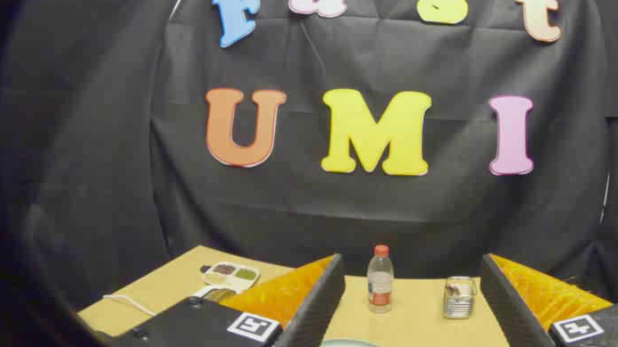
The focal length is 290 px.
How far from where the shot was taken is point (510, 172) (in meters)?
0.78

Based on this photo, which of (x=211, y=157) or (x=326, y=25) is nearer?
(x=326, y=25)

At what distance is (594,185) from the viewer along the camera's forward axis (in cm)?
64.9

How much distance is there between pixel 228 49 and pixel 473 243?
125.6 cm

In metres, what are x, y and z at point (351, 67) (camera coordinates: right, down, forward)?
(0.128, -0.409, 0.908)

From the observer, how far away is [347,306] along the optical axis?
0.71 metres

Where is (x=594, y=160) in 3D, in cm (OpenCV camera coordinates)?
(97.7, -0.9, 64.0)

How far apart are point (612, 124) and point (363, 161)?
38.12 inches

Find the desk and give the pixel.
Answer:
(413, 323)

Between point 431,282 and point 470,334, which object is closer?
point 470,334

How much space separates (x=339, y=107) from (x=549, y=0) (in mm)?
969

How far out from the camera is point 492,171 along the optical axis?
2.625 feet

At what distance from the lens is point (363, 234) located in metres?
0.96

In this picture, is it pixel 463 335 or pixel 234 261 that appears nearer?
pixel 463 335

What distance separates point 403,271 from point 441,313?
0.33 m

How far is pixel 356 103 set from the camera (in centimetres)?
91.9

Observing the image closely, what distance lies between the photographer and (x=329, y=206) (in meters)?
0.99

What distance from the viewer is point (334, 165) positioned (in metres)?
0.97
